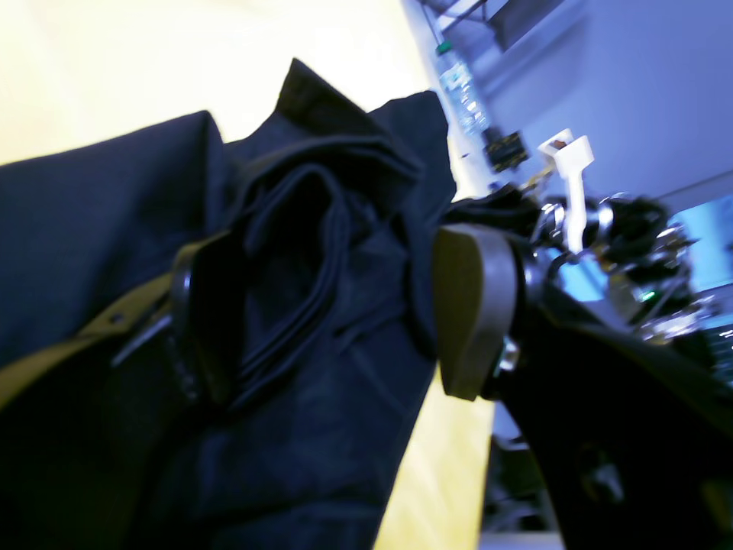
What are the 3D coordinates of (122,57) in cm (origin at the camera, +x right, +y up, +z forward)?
(-9.4, 8.4, 15.5)

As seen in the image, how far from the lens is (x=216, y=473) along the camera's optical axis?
0.413 feet

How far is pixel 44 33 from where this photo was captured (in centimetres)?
13.2

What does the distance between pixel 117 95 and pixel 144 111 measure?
0.010 meters

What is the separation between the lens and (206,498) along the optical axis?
12.3cm

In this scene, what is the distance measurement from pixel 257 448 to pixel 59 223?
8.6cm

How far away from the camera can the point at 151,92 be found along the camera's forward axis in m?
0.161

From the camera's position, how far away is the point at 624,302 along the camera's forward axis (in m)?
0.427

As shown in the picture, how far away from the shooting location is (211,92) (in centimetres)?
19.3

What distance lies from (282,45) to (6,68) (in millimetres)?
181

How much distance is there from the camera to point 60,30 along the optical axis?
0.138m

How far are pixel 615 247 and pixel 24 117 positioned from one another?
451 mm

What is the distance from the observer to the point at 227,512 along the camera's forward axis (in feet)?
0.414

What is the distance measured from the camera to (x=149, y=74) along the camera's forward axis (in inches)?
6.41

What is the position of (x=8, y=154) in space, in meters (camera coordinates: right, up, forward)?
(-0.100, 0.034, 0.111)

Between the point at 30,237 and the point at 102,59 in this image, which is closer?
the point at 30,237

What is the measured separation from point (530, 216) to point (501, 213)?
0.082 feet

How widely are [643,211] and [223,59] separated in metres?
0.403

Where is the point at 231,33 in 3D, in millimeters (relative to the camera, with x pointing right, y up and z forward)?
(-73, 131, 223)
